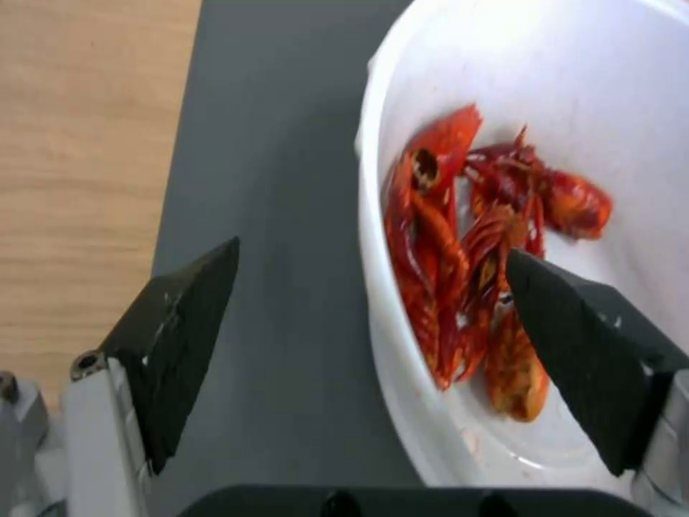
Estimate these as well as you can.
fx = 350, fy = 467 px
pixel x=583, y=49 camera depth (cm): 20.8
distance camera to pixel x=525, y=401 (cm): 16.2
viewer distance to pixel x=671, y=385 (cm): 6.9
pixel x=230, y=334 distance to camera (cm): 19.7
